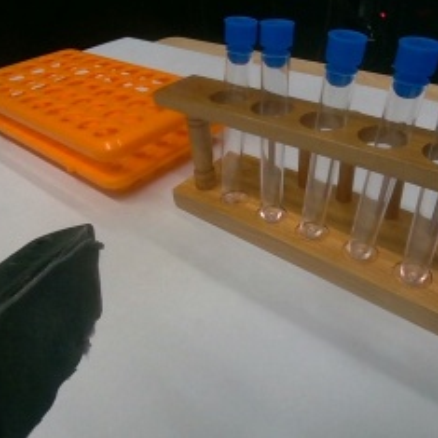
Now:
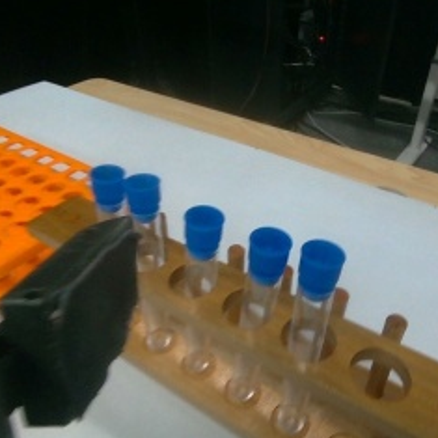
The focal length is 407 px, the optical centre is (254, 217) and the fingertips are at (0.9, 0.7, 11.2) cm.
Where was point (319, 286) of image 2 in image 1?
out of view
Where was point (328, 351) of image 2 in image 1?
out of view
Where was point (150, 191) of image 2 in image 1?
[285, 26]
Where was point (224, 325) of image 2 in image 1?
[362, 146]
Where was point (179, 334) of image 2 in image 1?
[290, 210]
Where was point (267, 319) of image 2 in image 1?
[405, 143]
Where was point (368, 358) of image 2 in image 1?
out of view
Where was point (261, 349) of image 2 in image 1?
[405, 159]
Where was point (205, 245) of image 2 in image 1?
[347, 63]
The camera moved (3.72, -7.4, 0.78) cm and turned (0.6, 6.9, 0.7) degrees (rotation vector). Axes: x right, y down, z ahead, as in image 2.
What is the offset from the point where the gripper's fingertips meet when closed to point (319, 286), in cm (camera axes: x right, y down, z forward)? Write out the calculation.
Match in image 1: out of view, so can't triangulate
Depth ~ 14.5 cm
Right of the camera = (x - centre x) * depth / focal length = (319 - 254) * 14.5 / 407 = 2.3 cm
Down from the camera = (y - centre y) * depth / focal length = (286 - 217) * 14.5 / 407 = 2.5 cm
From the fingertips = (right, down, depth) - fingertips = (2.3, 2.5, 14.5) - (0.9, 0.7, 11.2) = (1.4, 1.8, 3.3) cm
Would closing now pinch that exact spot? no
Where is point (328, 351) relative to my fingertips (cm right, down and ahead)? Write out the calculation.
Match in image 1: out of view, so can't triangulate
Depth ~ 16.9 cm
Right of the camera = (x - centre x) * depth / focal length = (328 - 254) * 16.9 / 407 = 3.1 cm
Down from the camera = (y - centre y) * depth / focal length = (351 - 217) * 16.9 / 407 = 5.6 cm
From the fingertips = (right, down, depth) - fingertips = (3.1, 5.6, 16.9) - (0.9, 0.7, 11.2) = (2.2, 4.9, 5.7) cm
Would closing now pinch that exact spot? no
